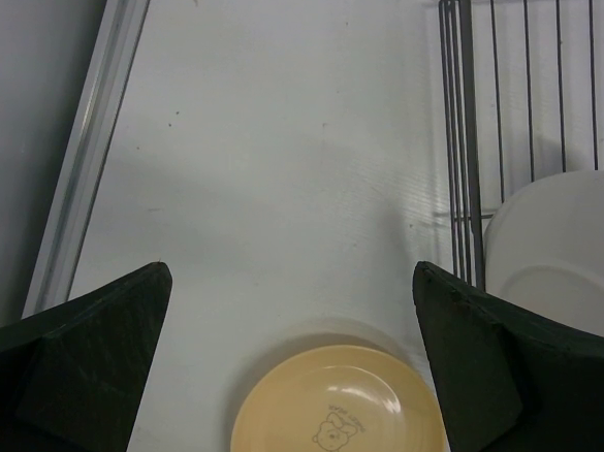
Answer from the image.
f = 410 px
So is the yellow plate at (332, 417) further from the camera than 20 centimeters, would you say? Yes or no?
yes

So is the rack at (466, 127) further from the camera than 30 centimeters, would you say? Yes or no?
yes

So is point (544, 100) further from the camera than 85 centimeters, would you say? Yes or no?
no

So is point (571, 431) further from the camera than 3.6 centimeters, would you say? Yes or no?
yes

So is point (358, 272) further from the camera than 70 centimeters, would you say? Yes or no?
no

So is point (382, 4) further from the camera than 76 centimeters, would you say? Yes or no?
no

